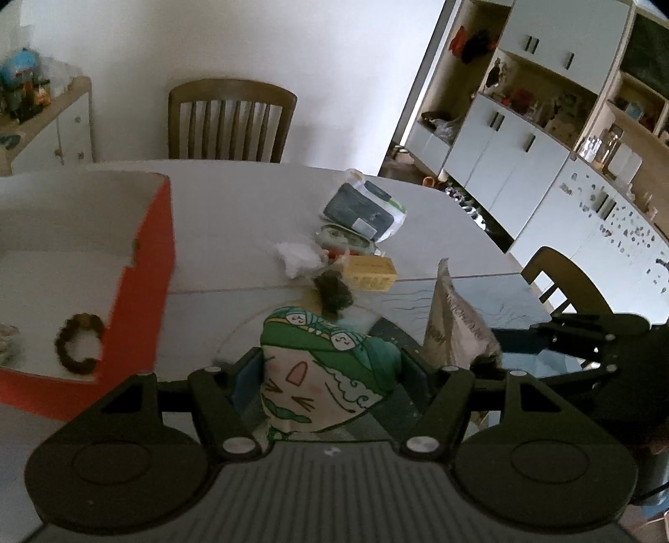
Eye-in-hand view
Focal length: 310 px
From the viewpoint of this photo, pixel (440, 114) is 2633 mm away.
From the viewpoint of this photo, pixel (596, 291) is 530 mm away.
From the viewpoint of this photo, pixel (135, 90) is 781 mm away.
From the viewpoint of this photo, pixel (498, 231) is 2160 mm away.
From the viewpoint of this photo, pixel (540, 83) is 1698 mm away.
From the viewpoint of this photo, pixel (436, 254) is 473 mm away.
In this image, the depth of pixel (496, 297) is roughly 444 mm.
